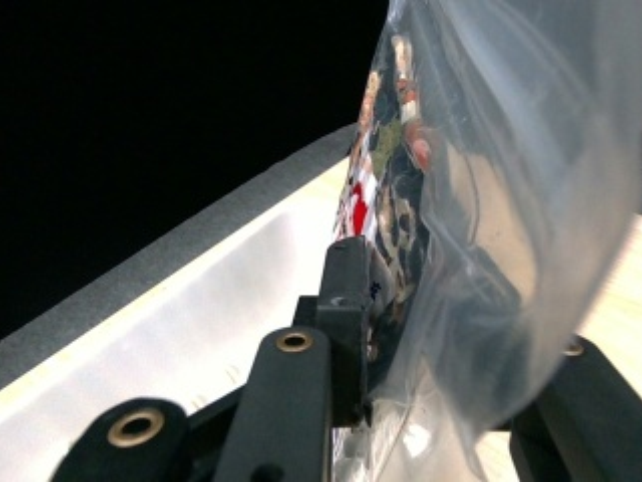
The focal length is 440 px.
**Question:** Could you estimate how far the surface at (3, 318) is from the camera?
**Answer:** It's 90.7 cm away.

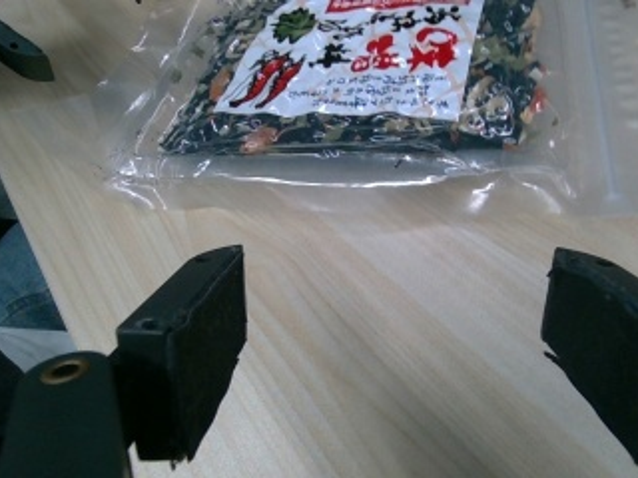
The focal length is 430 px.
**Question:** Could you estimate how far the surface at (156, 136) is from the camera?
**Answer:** It's 24.3 cm away.

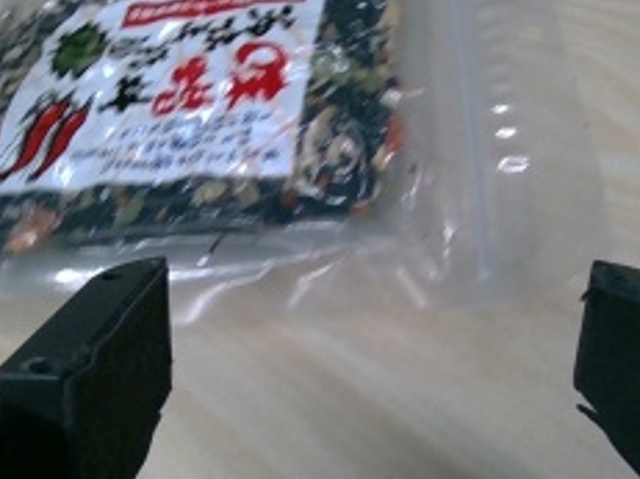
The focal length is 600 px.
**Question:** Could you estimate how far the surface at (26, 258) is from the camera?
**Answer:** It's 18.8 cm away.

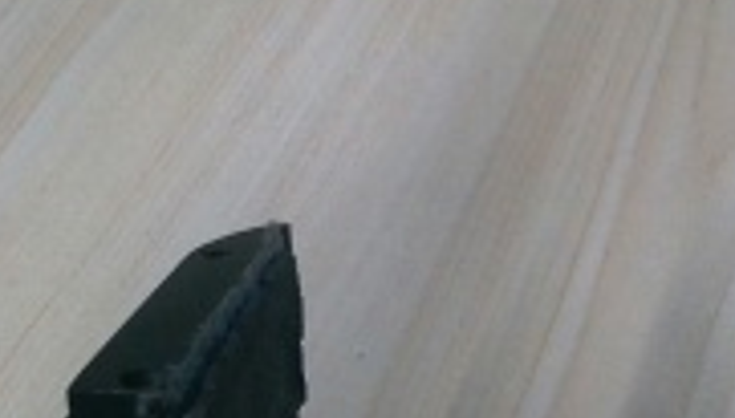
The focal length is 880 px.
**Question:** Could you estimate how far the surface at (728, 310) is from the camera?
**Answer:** It's 13.9 cm away.

